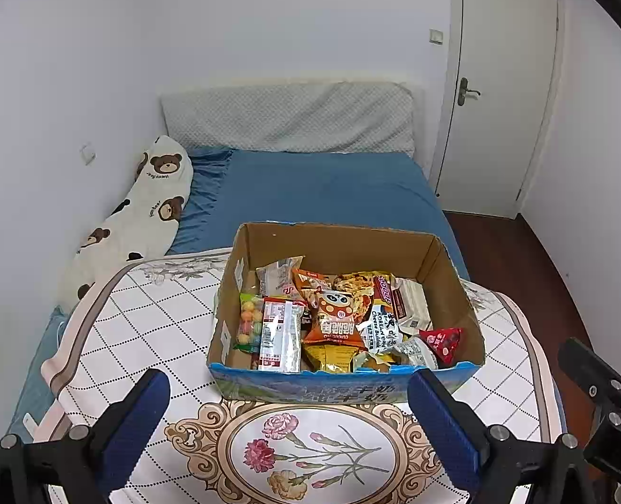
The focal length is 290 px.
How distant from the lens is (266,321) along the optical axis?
1.210 feet

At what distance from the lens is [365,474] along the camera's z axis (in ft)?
0.918

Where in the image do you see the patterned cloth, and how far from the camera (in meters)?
[142, 323], 0.380 meters

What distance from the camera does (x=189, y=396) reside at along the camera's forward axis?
32.3cm

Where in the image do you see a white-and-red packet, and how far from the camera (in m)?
(280, 340), 0.358 m

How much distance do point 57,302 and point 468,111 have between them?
2.266 m

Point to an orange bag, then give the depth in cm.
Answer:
(334, 323), 36.4 cm

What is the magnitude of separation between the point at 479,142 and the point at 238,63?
153.9cm

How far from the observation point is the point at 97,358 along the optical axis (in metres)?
0.323

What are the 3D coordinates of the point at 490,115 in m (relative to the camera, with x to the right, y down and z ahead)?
(1.154, -0.899, 1.443)

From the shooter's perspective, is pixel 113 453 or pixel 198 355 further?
pixel 198 355

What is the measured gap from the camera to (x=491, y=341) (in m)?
0.421

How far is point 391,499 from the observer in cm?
25.4

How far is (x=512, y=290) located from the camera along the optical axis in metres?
1.444

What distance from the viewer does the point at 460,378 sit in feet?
0.972

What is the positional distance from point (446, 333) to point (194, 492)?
403 mm

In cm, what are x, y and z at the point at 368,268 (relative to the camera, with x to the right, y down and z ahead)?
(9.8, 2.7, 48.8)

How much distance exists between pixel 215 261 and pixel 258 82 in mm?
1311

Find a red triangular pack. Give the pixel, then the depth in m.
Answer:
[444, 343], 0.366 m

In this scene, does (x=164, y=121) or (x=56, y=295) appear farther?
(x=164, y=121)

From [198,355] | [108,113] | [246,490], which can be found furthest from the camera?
[108,113]

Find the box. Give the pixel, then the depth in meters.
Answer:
(346,381), 0.284 meters
